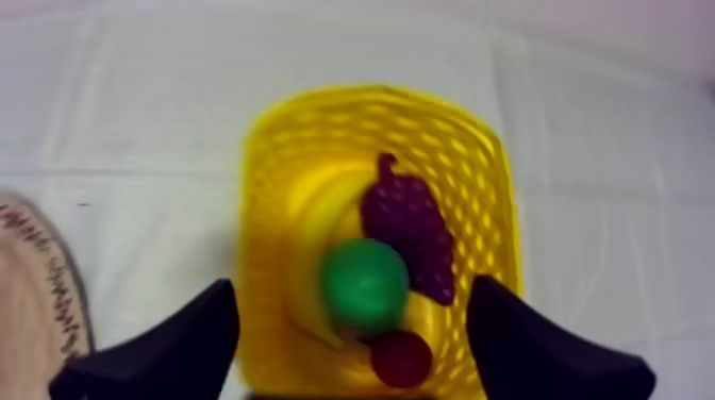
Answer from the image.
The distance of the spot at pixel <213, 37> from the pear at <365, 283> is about 289 millimetres.
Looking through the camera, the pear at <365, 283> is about 262 millimetres away.
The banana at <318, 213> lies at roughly 327 millimetres from the camera.
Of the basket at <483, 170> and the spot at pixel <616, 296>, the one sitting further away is the spot at pixel <616, 296>.
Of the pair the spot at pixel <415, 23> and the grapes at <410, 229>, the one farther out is the spot at pixel <415, 23>.
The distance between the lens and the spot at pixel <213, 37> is 373 millimetres.
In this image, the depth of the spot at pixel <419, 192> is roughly 316 millimetres.
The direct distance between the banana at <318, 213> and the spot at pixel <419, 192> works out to 81 millimetres.
